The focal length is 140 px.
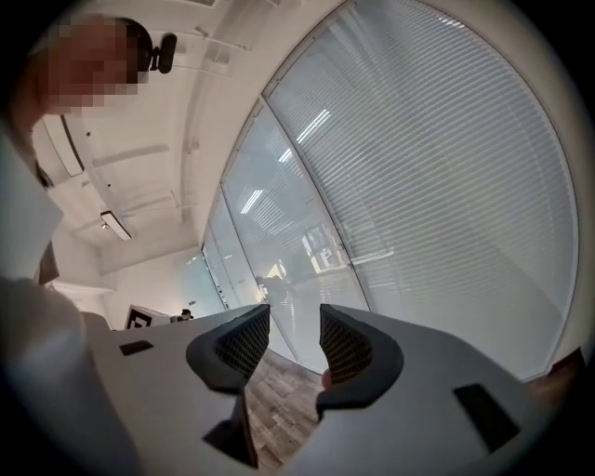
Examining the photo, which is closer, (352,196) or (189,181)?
(352,196)

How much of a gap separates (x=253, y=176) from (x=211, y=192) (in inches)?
47.27

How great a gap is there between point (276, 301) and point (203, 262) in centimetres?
362.9

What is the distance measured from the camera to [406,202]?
45.9cm

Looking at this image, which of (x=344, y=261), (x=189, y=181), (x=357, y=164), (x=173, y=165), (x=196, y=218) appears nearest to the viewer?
(x=357, y=164)

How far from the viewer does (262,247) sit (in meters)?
1.210

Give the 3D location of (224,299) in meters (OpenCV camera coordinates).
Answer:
(-2.094, 1.863, 3.650)

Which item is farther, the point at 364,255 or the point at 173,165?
the point at 173,165

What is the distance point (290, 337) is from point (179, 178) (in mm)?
3332

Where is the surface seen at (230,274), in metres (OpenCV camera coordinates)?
(-1.073, 0.627, 2.118)

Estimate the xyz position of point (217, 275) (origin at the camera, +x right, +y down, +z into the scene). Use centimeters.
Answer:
(-184.1, 92.2, 296.2)

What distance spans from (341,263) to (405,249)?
31.6 cm

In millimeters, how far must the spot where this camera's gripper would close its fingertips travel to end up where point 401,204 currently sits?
588

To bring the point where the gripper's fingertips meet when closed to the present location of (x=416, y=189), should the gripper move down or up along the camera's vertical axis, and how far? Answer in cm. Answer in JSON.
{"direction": "up", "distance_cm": 23.0}

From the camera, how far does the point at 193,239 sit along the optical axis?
3.794m

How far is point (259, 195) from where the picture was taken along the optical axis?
3.516ft

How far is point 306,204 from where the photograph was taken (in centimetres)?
78.4

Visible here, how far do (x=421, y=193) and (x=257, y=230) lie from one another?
3.751ft

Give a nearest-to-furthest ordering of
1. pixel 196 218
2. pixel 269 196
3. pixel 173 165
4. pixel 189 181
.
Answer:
1. pixel 269 196
2. pixel 173 165
3. pixel 189 181
4. pixel 196 218

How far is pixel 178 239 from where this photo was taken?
344.7cm

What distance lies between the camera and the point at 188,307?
119.96 inches

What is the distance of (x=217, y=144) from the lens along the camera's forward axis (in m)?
1.406

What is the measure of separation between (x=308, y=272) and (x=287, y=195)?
51.2 centimetres

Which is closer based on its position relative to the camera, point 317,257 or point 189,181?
point 317,257

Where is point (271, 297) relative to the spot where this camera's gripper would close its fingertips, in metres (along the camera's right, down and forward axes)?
(-0.245, 0.554, 1.219)

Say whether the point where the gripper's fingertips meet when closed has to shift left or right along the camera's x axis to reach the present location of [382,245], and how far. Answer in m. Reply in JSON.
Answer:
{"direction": "right", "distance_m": 0.386}

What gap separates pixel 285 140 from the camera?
759 mm
